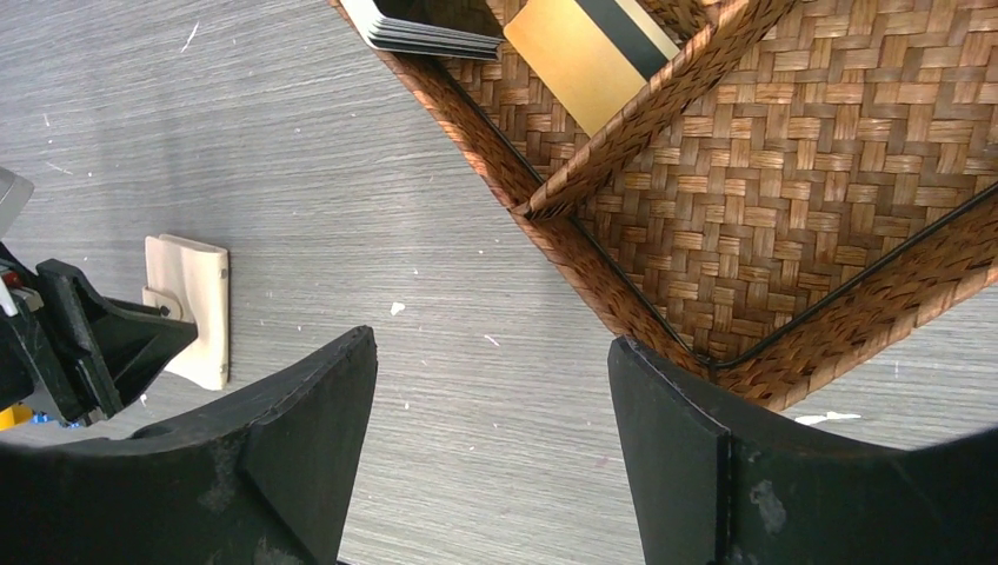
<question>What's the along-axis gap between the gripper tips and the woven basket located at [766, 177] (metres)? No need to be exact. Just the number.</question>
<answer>0.10</answer>
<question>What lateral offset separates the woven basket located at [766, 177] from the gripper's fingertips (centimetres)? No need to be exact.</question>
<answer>right 12</answer>
